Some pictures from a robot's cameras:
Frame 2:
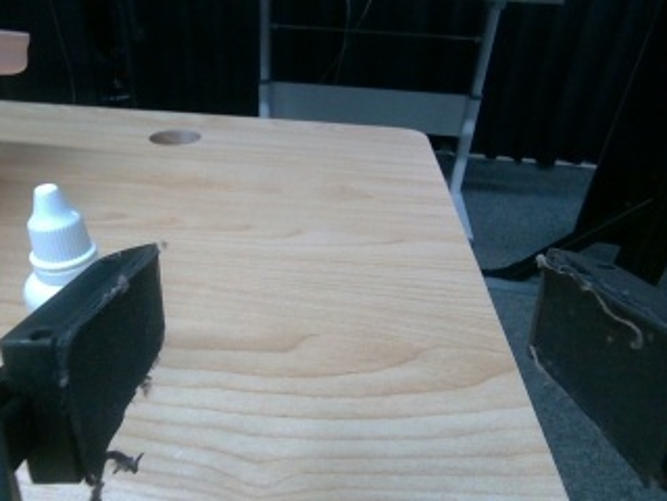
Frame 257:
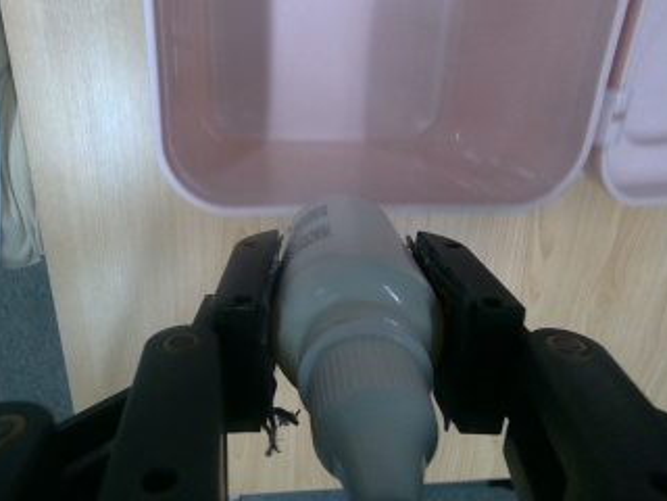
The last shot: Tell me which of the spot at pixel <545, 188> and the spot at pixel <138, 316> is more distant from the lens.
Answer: spot at pixel <138, 316>
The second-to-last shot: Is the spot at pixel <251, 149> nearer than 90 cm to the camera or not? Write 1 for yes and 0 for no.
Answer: 1
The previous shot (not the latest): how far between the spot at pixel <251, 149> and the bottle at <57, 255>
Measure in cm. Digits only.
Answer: 30.1
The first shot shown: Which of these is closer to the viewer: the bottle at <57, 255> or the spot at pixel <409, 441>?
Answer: bottle at <57, 255>
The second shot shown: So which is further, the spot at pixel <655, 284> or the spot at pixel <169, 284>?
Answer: spot at pixel <655, 284>
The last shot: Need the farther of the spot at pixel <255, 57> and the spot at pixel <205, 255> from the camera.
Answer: spot at pixel <205, 255>
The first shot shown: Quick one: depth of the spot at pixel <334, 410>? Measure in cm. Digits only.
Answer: 17.6
